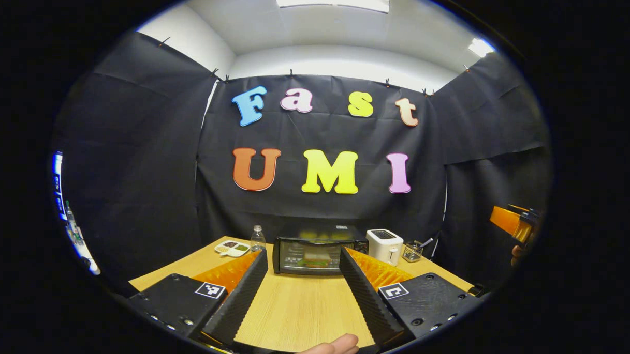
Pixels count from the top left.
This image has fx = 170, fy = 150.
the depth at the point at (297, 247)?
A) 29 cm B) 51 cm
B
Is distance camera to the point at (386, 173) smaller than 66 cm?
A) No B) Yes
A
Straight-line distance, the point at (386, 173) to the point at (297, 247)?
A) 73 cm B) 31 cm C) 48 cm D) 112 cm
A
